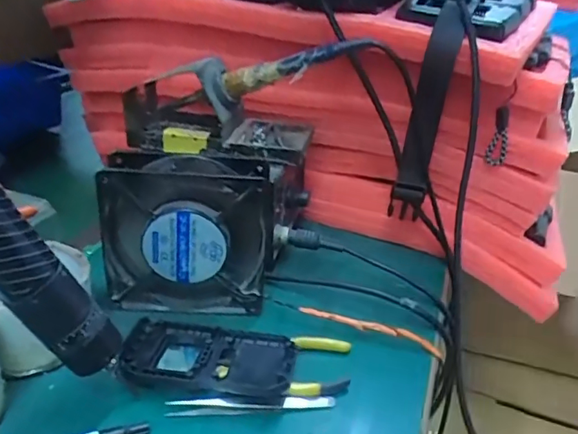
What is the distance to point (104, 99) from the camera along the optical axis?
614 millimetres

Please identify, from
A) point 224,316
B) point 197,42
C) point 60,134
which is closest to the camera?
point 224,316

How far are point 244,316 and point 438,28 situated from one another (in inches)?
11.10

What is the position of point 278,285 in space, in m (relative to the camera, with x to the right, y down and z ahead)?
(-0.009, 0.059, 0.446)

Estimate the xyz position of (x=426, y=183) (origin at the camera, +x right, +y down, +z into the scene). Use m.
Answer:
(0.127, -0.031, 0.477)

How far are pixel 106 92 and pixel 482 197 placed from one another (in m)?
0.428

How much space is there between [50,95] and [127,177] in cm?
43.5

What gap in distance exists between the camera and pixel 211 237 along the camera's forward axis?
0.377 m

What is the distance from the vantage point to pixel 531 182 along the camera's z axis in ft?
1.530

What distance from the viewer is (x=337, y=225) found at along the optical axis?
0.551m

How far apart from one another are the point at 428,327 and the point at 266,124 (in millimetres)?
235

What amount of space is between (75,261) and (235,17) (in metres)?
0.262

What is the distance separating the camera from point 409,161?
1.522ft

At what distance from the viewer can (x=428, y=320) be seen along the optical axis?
1.368ft

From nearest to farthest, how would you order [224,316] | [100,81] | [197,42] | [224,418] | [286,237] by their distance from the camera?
1. [224,418]
2. [224,316]
3. [286,237]
4. [197,42]
5. [100,81]

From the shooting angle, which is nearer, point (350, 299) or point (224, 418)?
point (224, 418)

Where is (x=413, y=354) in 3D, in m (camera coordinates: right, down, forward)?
(0.095, 0.105, 0.396)

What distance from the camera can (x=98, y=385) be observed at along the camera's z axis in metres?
0.338

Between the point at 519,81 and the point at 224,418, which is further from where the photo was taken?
the point at 519,81

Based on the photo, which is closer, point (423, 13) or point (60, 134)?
point (423, 13)

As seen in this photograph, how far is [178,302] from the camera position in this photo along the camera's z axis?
16.39 inches

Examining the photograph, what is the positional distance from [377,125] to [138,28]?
10.96 inches

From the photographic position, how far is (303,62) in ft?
1.384
